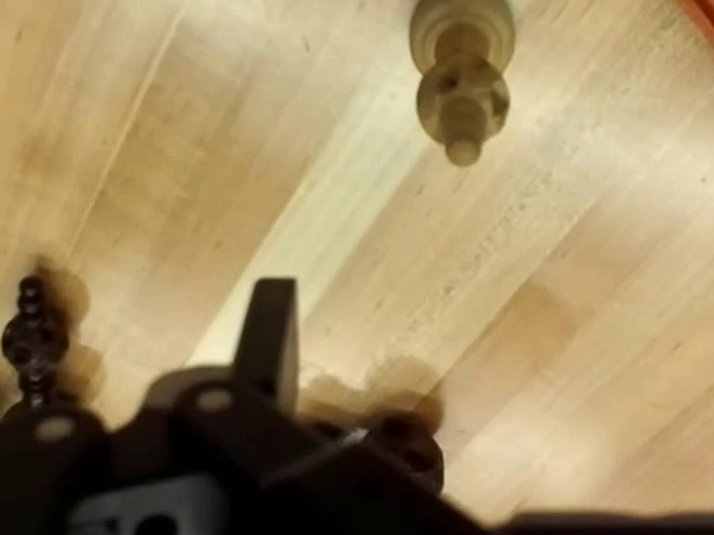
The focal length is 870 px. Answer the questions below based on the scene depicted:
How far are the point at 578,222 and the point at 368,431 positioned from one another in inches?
4.44

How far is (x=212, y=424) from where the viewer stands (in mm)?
110

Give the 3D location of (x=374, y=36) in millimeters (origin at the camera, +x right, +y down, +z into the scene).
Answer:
(5, -64, 238)

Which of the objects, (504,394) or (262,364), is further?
(504,394)

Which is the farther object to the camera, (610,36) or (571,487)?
(571,487)

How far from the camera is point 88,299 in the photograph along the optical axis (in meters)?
0.30

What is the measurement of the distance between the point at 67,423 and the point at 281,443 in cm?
2.6

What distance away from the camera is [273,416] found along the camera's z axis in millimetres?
112

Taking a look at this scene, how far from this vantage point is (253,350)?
129 millimetres

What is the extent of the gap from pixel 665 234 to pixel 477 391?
3.45 inches

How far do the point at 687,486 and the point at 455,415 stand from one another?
9.0 cm

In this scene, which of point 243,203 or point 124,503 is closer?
point 124,503

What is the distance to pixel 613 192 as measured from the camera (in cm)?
25.6

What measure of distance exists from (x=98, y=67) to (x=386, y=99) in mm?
84

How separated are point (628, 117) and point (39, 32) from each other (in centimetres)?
16.9

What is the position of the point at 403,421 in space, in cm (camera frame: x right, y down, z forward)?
(1.7, 5.5, 32.0)

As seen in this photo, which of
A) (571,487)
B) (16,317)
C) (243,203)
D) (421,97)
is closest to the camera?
(421,97)

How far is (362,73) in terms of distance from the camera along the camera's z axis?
24.4cm

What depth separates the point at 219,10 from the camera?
0.24 meters

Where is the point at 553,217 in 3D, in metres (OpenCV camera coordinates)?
(0.060, -0.015, 0.264)

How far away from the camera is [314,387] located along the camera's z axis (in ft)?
1.04

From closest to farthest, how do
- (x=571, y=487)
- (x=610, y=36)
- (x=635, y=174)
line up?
(x=610, y=36)
(x=635, y=174)
(x=571, y=487)

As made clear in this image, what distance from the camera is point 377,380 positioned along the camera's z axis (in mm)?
313
